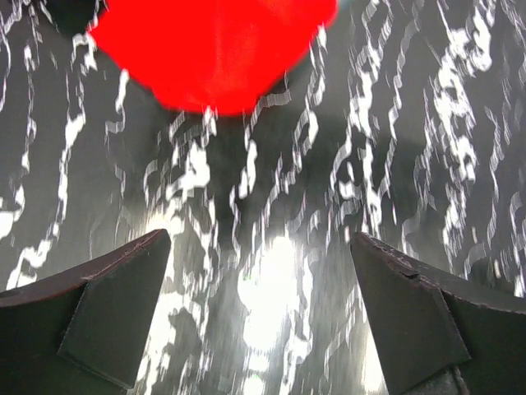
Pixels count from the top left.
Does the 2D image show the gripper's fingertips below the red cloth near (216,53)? Yes.
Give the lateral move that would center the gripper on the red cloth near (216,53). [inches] Should be 1.4 inches left.
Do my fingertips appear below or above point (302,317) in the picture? The fingertips appear above point (302,317) in the picture.
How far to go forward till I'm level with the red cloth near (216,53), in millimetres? 168 millimetres along the approach axis.
